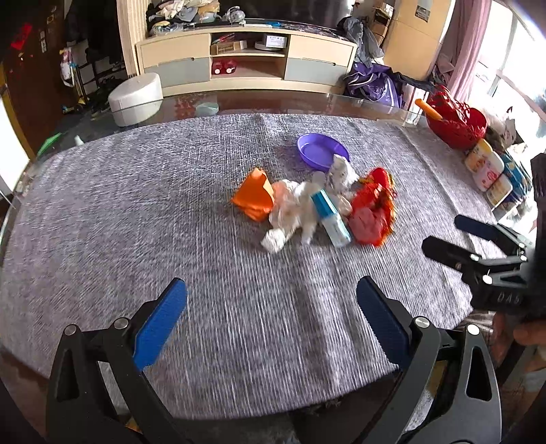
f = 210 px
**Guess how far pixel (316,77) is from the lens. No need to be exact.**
122cm.

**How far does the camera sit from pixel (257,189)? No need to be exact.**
19cm.

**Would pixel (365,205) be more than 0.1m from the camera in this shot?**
Yep.

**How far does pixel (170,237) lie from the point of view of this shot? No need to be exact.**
19cm.

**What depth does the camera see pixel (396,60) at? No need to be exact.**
115cm.

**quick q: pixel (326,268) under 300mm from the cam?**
Yep.

